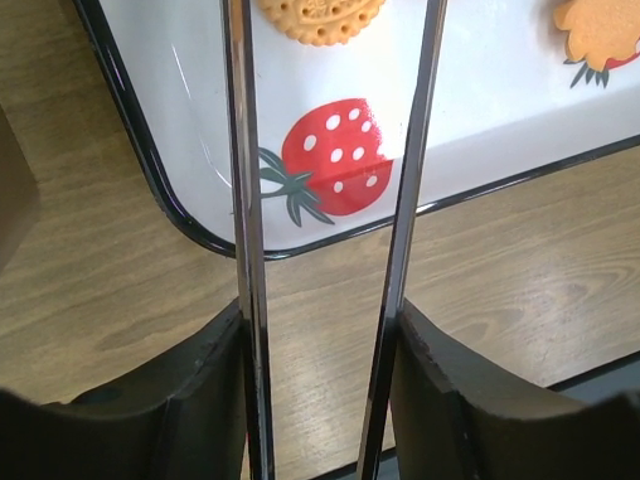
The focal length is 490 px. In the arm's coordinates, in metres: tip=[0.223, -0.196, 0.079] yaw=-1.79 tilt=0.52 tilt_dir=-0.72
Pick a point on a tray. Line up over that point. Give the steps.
Tray: pixel (520, 115)
Spot straight below the gripper: (284, 234)
Offset right in the image: about 0.110 m
Offset up in the image: about 0.040 m
Image right, in the arm's axes = (cos(yaw), sin(yaw)) = (cos(-1.79), sin(-1.79)) = (-0.217, -0.976)
Image up, in the arm's axes = (-sin(yaw), cos(yaw)) = (0.976, -0.217)
Move = offset right * image right + offset up * image up = 0.110 * (-0.217, -0.976) + 0.040 * (0.976, -0.217) = (0.015, -0.116) m
Target = tip + move = (0.223, -0.196) + (0.015, -0.116) = (0.238, -0.312) m
Length of the move = sqrt(0.015^2 + (-0.116)^2) = 0.117 m
Lined up already (within 0.02 m)? 0.117 >= 0.02, so no
